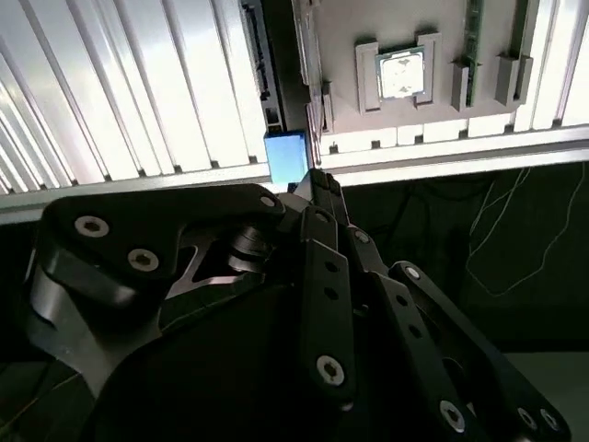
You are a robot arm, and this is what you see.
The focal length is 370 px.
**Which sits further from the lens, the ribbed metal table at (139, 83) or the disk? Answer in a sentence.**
The ribbed metal table is the more distant one.

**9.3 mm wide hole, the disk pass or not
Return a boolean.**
False

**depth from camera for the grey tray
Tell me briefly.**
Looks like 318 mm.

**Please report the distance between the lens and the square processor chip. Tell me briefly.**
Looks like 288 mm.

